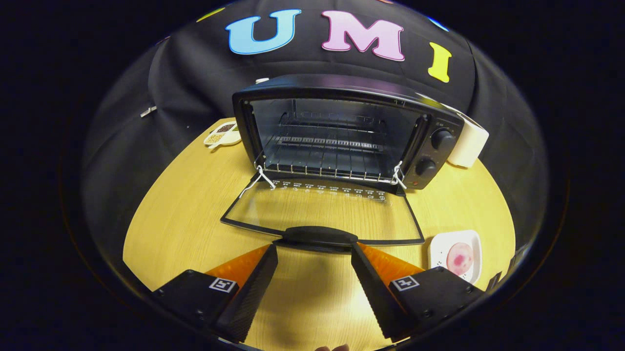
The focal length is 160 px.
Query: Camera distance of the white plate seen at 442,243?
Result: Somewhere near 19.8 centimetres.
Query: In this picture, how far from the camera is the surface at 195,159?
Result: That's 37.1 centimetres.
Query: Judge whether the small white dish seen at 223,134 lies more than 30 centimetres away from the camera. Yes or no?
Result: Yes
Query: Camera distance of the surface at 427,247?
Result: About 20.2 centimetres from the camera.
